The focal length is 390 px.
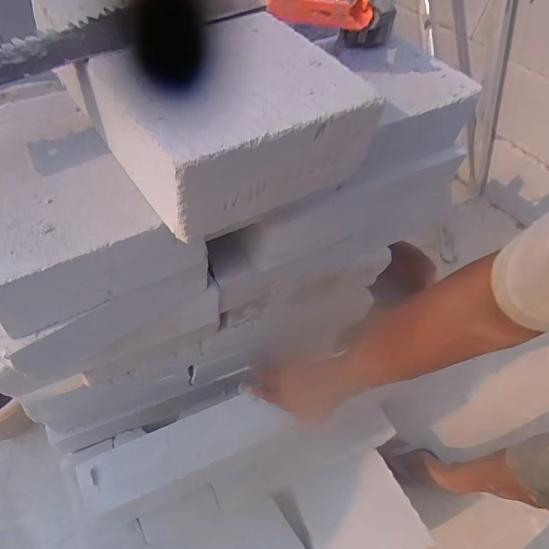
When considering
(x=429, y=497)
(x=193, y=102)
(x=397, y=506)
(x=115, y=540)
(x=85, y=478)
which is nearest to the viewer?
(x=193, y=102)

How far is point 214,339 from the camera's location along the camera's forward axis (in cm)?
62.8

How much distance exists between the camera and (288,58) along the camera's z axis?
1.247 ft

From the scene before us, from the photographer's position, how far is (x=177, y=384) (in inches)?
26.48

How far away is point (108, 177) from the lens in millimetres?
373

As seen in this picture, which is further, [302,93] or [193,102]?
[302,93]

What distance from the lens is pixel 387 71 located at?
565mm

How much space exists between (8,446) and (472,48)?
1914 millimetres

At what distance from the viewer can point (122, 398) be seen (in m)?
0.610

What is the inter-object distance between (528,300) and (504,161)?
1542 millimetres

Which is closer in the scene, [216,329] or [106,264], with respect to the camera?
[106,264]

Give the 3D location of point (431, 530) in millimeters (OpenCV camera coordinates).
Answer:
(357, 594, 887)

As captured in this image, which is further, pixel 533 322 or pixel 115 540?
pixel 115 540

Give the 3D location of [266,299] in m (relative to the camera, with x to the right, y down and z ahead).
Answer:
(-0.018, 0.043, 0.615)

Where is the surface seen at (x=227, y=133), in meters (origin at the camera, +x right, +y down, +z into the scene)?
(-0.038, -0.099, 0.302)

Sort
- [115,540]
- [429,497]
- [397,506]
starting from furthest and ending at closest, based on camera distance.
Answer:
[429,497] > [397,506] > [115,540]

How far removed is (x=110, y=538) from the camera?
1.935ft

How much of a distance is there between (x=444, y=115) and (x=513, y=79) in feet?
4.162

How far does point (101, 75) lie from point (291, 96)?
15.9cm

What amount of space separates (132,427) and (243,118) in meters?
0.622

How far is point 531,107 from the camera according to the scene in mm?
1550

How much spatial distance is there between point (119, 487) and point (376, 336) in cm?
37.1

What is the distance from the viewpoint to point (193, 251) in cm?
39.0
